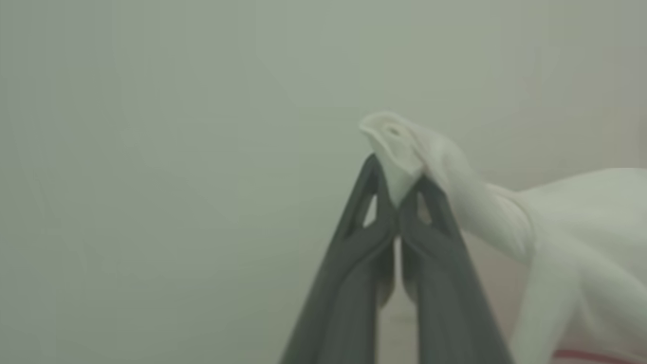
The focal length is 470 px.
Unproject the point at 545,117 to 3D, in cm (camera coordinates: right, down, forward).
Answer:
(10.4, -3.0, 20.4)

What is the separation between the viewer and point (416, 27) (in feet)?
0.671

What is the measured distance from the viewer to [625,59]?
0.191 meters

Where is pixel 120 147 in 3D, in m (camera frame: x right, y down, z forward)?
(-0.093, -0.017, 0.240)

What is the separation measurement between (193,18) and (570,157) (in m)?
0.191

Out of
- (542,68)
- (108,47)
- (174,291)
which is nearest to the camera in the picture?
(542,68)

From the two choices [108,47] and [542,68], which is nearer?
[542,68]

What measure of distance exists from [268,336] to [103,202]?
10.5 centimetres

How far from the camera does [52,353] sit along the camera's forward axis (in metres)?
0.285

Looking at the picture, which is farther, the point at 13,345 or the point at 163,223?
the point at 13,345

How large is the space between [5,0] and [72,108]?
0.218 ft

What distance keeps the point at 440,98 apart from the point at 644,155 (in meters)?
0.104

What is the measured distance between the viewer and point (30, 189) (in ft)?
0.836

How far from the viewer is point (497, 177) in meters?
0.216

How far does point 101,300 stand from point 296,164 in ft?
0.415

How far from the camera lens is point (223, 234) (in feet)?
0.804

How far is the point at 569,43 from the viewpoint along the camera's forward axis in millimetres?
194

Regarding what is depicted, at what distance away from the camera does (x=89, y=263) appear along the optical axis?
263mm

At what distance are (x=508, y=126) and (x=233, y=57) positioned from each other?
132 mm

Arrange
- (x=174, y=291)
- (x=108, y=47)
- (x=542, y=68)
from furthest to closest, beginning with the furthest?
(x=174, y=291), (x=108, y=47), (x=542, y=68)

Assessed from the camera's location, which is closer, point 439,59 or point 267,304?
point 439,59

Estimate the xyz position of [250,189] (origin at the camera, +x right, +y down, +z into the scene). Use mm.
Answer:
(-33, 2, 236)

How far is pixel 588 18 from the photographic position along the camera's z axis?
0.621ft
